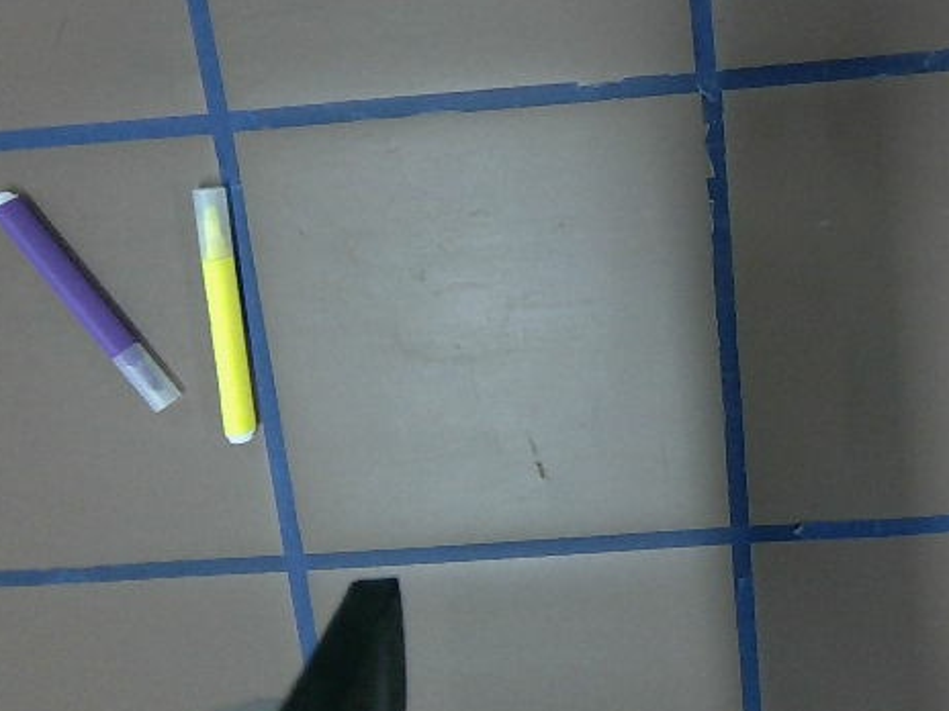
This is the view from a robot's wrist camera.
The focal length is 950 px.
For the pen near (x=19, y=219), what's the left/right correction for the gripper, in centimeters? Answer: left by 31.0 centimeters
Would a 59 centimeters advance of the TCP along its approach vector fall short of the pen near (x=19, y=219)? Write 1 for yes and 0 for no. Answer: 0
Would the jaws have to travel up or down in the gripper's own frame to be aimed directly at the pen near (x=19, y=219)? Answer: up
